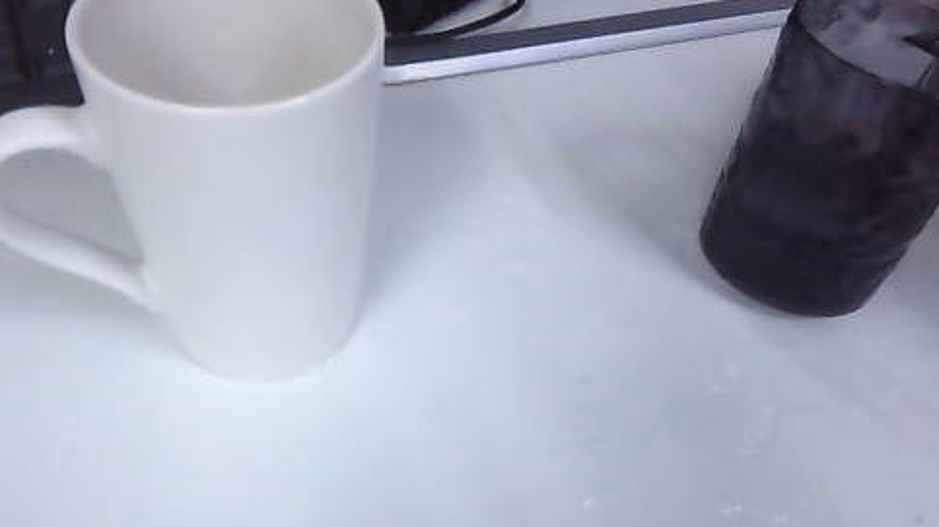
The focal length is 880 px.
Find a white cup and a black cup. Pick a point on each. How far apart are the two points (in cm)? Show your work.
White cup: at (228, 59), depth ~ 29.0 cm
Black cup: at (910, 59), depth ~ 30.6 cm
Offset across the image ~ 23.2 cm
Depth offset = 30.6 - 29.0 = 1.6 cm
Total distance = sqrt(offset across the image**2 + depth offset**2) = sqrt(23.2**2 + 1.6**2) = 23.3 cm
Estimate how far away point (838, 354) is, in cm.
34.1
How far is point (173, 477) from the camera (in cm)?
29.2
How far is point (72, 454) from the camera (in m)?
0.295
